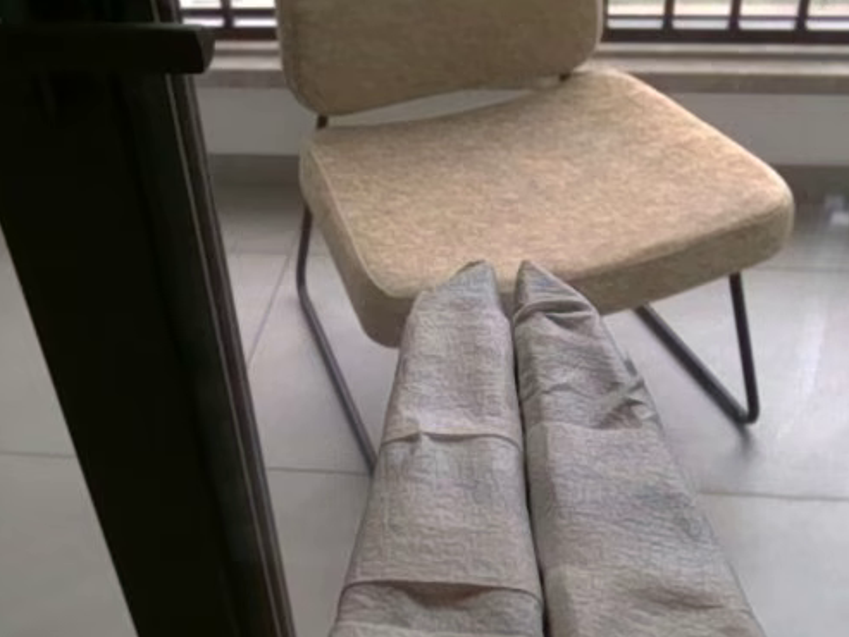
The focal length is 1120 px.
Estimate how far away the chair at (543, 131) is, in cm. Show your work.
Real size ≈ 58.7 cm
Edges: (301, 165), (692, 111)
Size in pixels = sqrt((692 - 301)^2 + (165 - 111)^2) = 395 px
Depth = focal length * real size / size in pixels = 1120 * 58.7 / 395 = 166.4 cm
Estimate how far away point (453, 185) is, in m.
1.55
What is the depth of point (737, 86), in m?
1.99
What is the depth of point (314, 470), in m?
1.68
